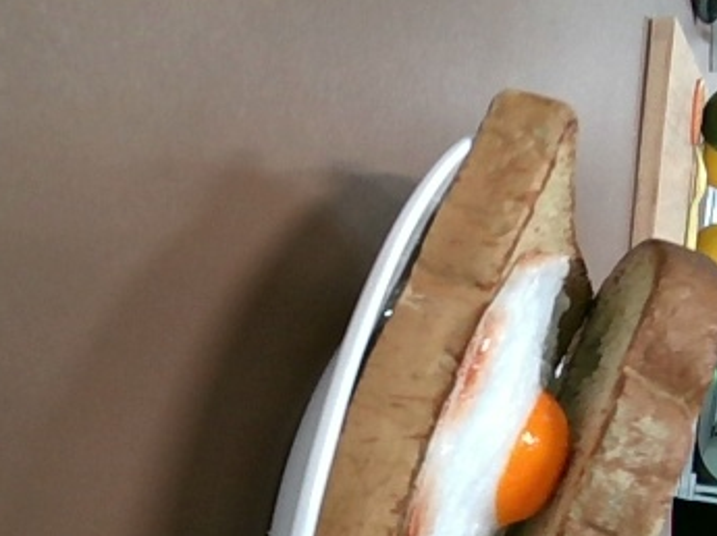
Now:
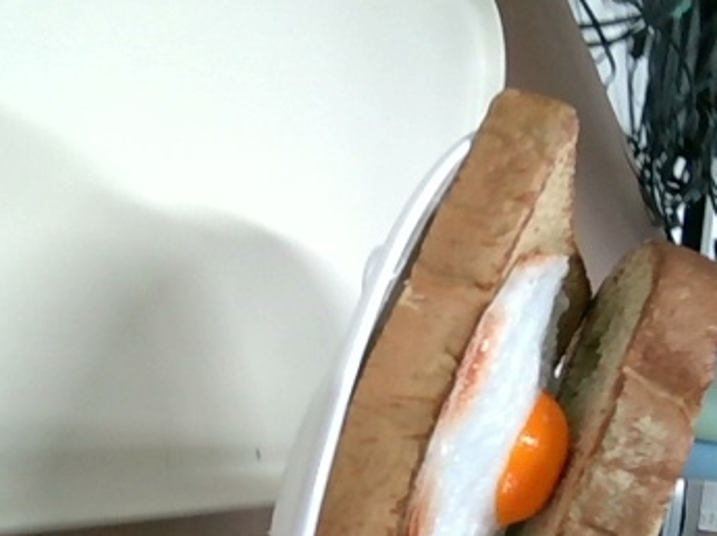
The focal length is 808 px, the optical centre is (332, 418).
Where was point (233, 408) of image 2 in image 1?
out of view
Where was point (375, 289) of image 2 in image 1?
moved
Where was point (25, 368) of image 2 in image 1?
out of view
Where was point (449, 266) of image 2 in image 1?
moved
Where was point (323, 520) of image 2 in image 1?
moved
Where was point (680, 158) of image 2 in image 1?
out of view
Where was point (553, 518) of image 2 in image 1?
moved
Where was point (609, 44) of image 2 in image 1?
out of view
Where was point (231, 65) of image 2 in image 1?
out of view
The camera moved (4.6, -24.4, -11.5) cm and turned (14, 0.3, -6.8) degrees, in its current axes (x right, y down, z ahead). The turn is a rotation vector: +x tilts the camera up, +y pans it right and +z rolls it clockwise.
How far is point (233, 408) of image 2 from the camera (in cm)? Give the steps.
Same point in image 1: out of view, so can't triangulate
Estimated depth ≈ 27.4 cm
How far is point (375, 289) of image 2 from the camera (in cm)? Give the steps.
Same point in image 1: it moved, so can't triangulate
Estimated depth ≈ 15.0 cm
